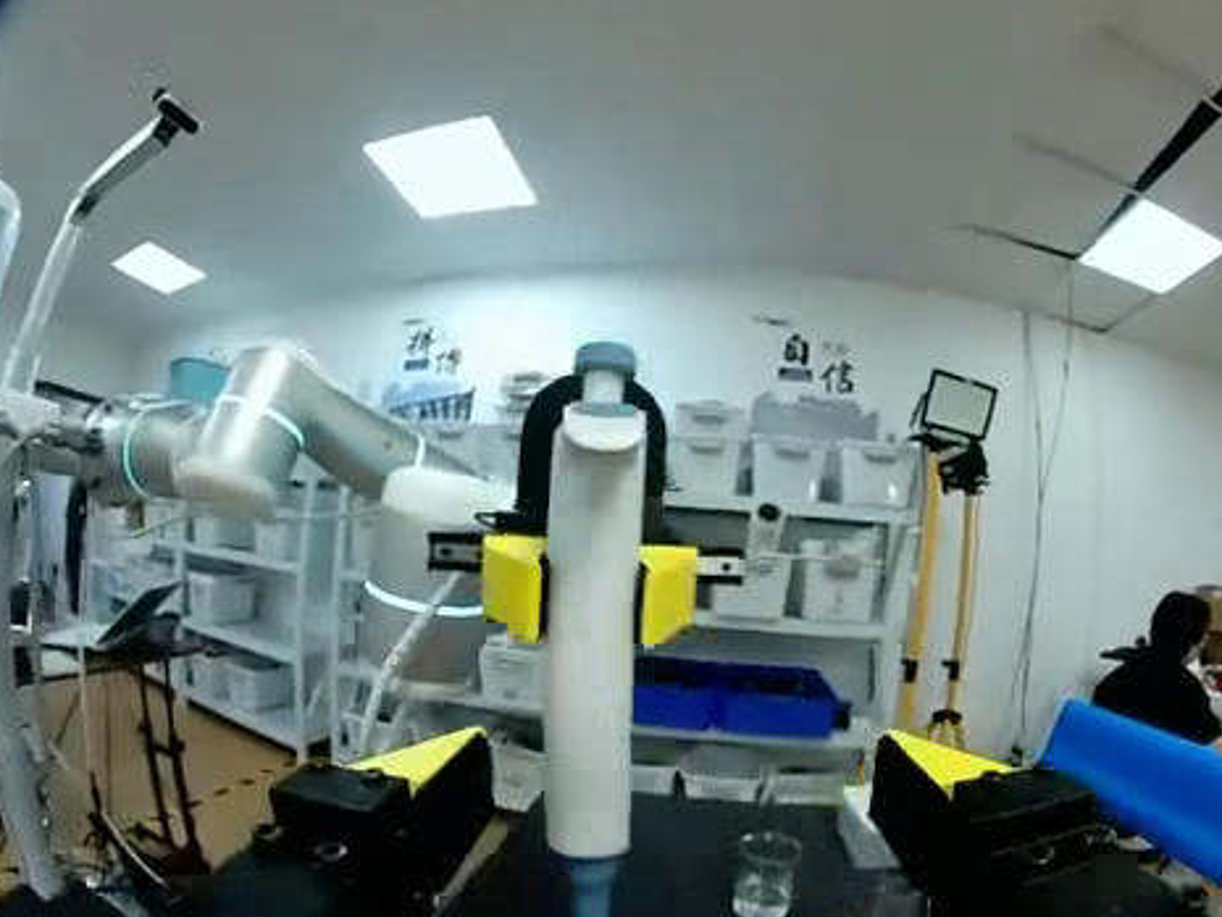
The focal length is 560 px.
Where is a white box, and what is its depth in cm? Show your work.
Position in the image: (789, 466)
Endpoints: (753, 466), (820, 479)
Span in the image = √((820 − 753)² + (479 − 466)²) = 68 px
Physical span ≈ 25.1 cm
Depth = focal length × physical span ÷ span in the image = 560 × 25.1 ÷ 68 = 206.7 cm
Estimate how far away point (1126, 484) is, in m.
2.338
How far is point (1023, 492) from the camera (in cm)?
238.4
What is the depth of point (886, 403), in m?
2.460
